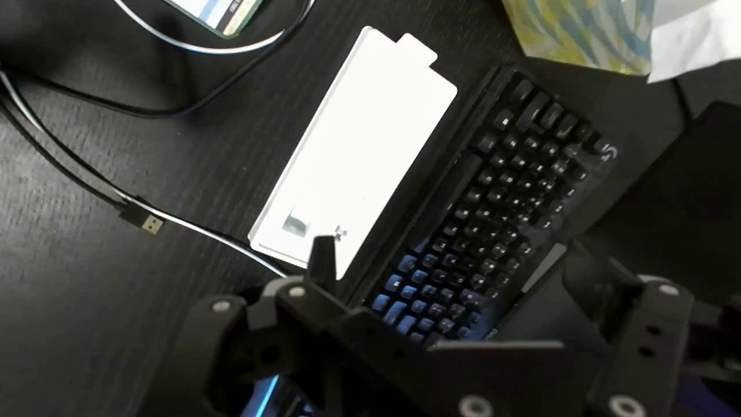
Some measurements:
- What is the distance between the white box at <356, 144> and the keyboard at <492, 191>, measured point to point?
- About 13.4 centimetres.
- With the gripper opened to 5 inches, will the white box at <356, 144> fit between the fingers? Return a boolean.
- True
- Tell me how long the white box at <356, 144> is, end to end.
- About 22.7 centimetres.
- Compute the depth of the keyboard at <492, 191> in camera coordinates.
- About 39.4 centimetres.
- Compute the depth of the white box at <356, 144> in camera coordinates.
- About 37.1 centimetres.
